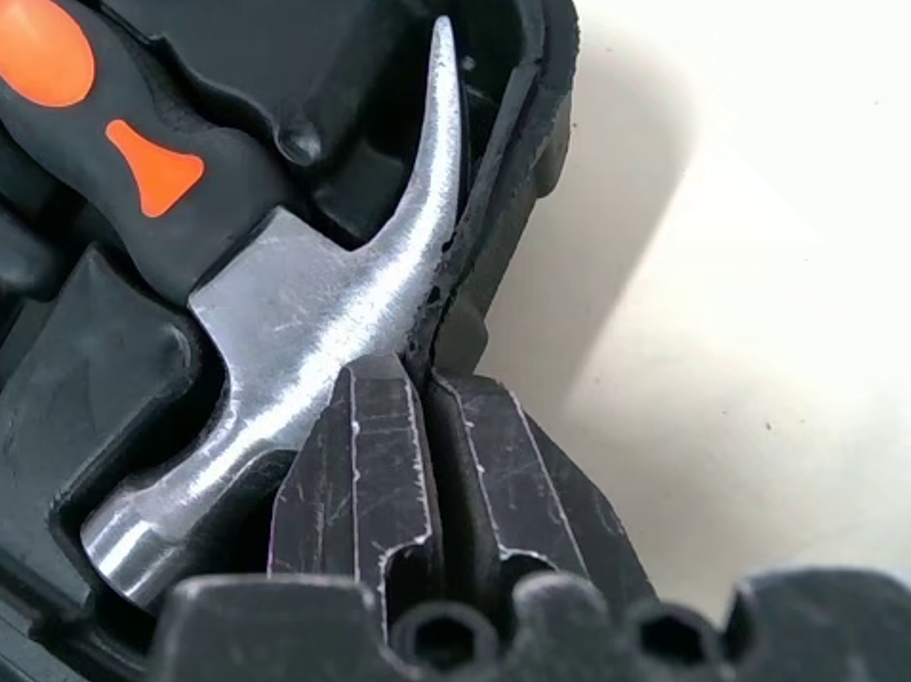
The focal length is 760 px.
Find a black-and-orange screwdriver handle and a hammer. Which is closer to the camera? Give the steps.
Black-and-orange screwdriver handle: at (88, 103), depth ≈ 14.0 cm
Hammer: at (290, 307), depth ≈ 11.2 cm
Comparison: 11.2 < 14.0
Closer to the camera: hammer
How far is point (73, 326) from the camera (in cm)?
13.1
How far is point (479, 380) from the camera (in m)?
0.096
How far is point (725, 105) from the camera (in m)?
0.146
